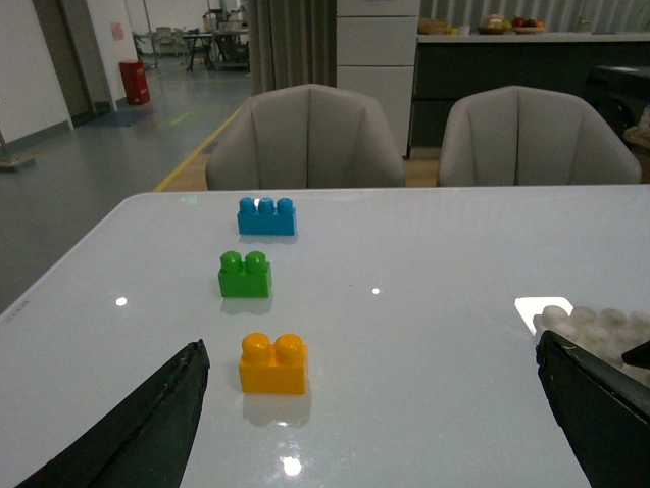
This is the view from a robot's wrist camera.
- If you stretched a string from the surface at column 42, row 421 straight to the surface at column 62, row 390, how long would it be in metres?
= 0.036
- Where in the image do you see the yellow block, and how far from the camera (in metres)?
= column 272, row 363, 0.384 m
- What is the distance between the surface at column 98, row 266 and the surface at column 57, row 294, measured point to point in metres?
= 0.074
